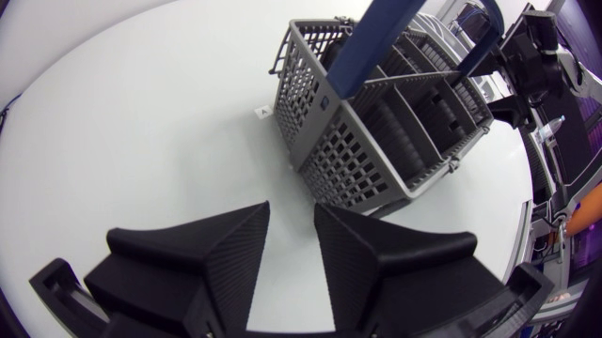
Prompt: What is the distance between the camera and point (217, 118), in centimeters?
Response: 22.4

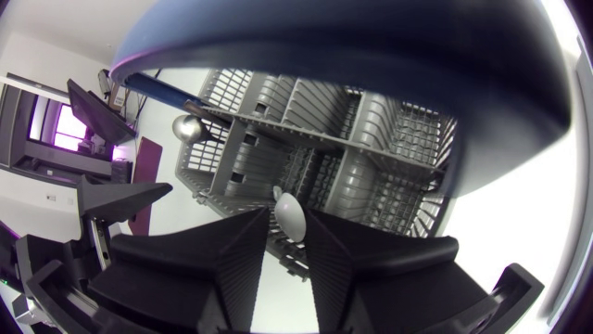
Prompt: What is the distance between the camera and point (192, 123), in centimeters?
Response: 19.4

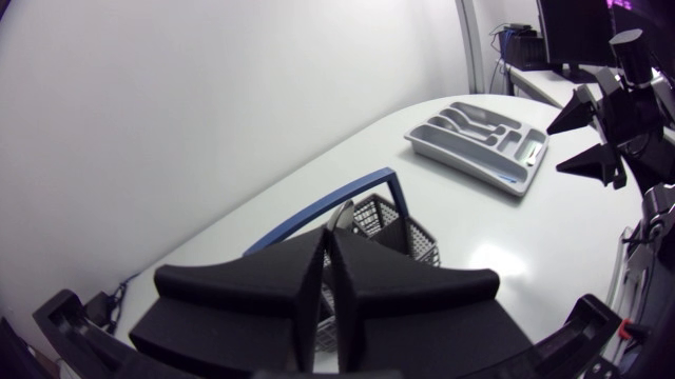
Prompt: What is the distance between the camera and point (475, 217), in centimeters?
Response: 40.7

